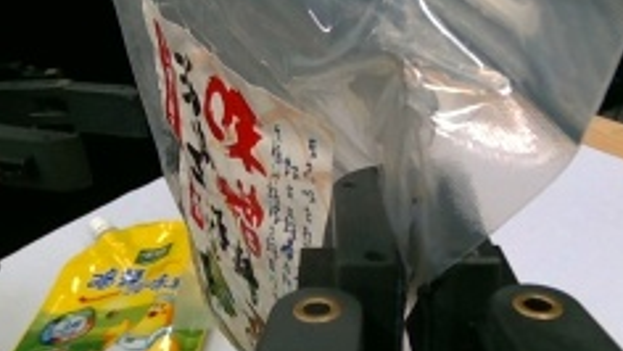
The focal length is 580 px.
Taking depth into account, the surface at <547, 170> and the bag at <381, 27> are three centimetres apart.
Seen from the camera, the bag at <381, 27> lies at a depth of nine centimetres.
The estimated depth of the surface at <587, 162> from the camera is forty-eight centimetres.
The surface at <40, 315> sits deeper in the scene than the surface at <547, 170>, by thirty-nine centimetres.
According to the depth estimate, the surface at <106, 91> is twenty-seven centimetres from the camera.
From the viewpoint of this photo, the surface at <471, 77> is eight centimetres away.
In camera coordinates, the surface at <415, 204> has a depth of eight centimetres.
